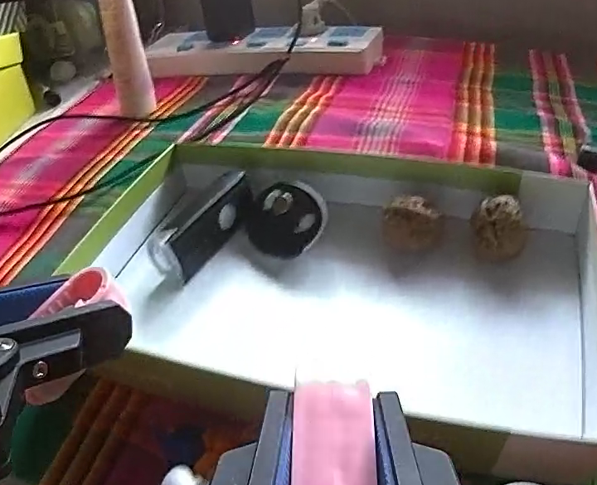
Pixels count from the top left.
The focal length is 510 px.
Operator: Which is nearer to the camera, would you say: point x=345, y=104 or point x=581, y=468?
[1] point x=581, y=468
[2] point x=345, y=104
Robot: 1
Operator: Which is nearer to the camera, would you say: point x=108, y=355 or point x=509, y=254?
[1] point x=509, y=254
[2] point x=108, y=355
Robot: 2
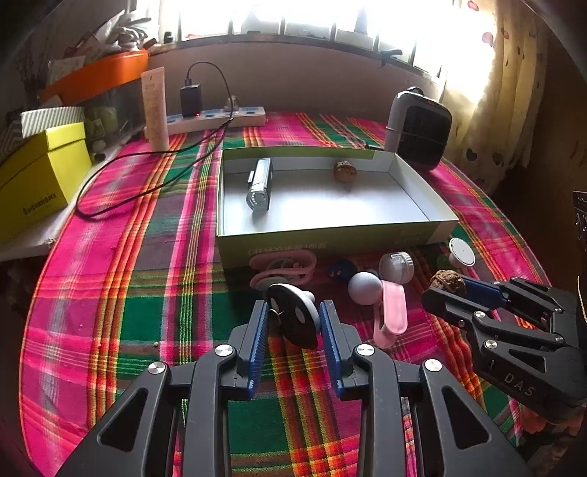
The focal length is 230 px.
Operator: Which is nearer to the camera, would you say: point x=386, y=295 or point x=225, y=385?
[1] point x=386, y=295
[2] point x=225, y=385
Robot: 2
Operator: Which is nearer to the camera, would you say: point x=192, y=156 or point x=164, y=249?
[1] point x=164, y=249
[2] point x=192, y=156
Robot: 1
